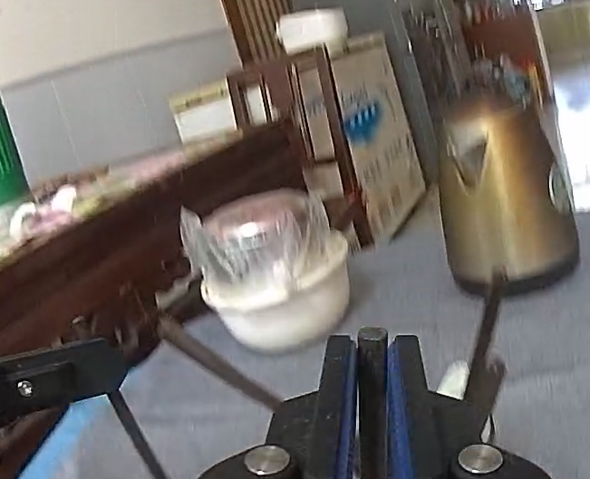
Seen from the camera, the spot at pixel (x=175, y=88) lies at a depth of 226 centimeters.
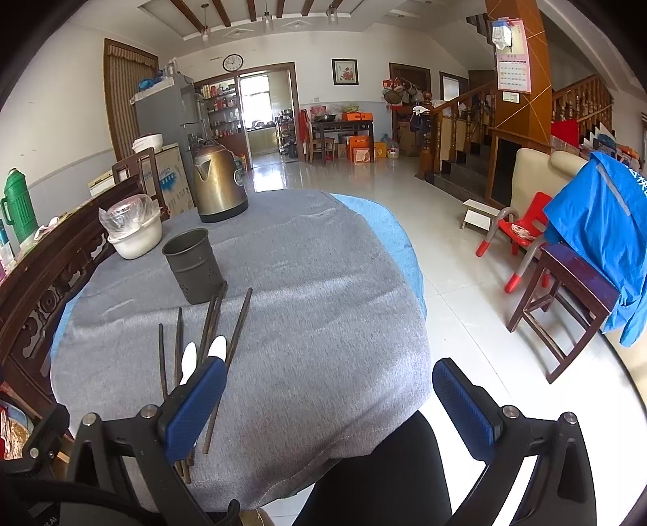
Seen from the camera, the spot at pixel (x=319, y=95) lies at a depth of 346 centimeters.
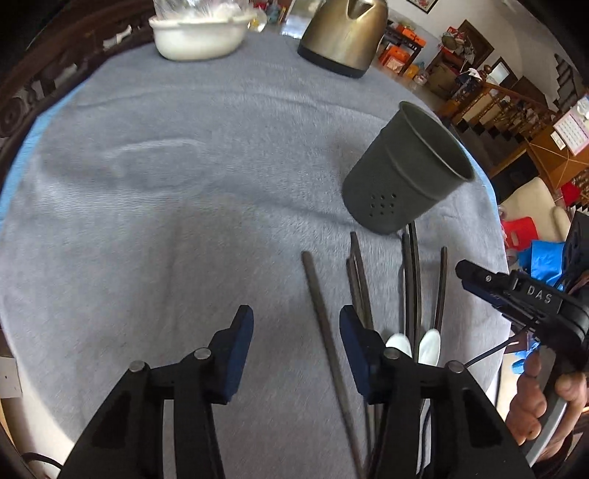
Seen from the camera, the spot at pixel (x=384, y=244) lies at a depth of 19 centimeters.
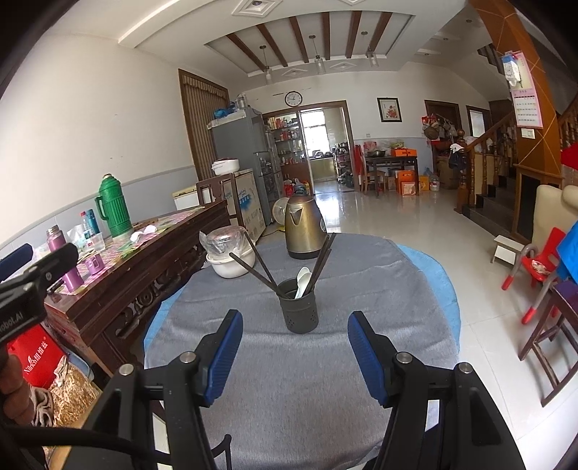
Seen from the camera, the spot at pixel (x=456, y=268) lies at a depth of 145 centimeters.
